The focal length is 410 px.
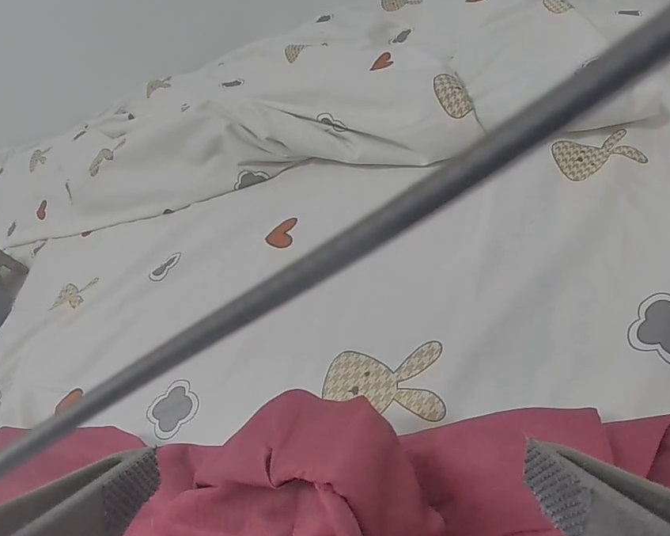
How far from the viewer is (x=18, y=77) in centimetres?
93.3

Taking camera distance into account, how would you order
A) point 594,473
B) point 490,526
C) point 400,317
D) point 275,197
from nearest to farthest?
point 594,473 < point 490,526 < point 400,317 < point 275,197

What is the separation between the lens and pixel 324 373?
276 millimetres

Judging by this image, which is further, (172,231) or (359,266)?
(172,231)

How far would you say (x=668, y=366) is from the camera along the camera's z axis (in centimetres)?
18.4

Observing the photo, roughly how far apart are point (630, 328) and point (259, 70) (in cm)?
71.1

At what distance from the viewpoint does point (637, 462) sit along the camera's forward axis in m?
0.14

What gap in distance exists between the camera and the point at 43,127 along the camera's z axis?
1051mm

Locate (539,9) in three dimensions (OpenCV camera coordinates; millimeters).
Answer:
(250, -315, 415)

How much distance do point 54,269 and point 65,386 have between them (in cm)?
29.7

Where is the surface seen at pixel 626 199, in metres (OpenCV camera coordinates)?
(0.224, -0.051, 0.271)

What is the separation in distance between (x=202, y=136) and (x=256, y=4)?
0.54 m

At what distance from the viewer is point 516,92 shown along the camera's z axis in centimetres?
33.7

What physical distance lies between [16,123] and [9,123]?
0.092 feet

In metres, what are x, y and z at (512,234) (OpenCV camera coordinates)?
(0.134, -0.025, 0.295)

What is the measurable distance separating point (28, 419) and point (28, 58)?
1058 mm

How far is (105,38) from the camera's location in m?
0.88

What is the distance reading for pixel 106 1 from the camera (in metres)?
0.81

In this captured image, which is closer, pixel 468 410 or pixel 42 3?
pixel 468 410

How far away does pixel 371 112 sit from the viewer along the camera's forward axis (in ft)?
1.32

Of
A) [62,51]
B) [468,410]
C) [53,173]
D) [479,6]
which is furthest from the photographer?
[62,51]

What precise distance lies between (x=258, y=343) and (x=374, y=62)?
409mm

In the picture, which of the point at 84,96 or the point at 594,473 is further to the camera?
the point at 84,96
